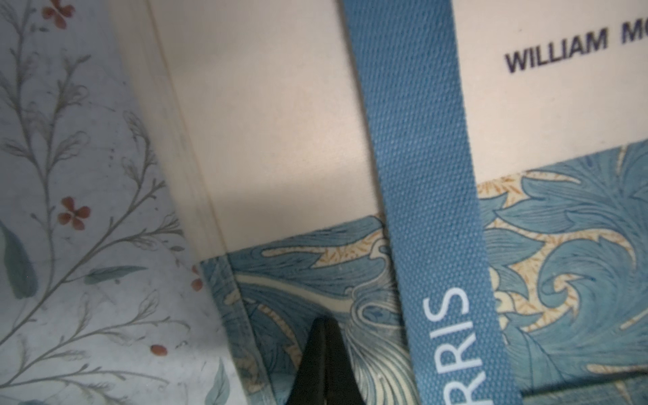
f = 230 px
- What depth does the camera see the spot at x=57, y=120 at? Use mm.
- 94 mm
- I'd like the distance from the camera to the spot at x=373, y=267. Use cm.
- 10.1 cm
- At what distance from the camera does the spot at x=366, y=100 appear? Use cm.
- 8.6 cm
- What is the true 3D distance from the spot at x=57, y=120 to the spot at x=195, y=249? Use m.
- 0.075 m
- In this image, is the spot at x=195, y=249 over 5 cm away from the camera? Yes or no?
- Yes
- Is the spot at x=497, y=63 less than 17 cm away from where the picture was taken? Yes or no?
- Yes
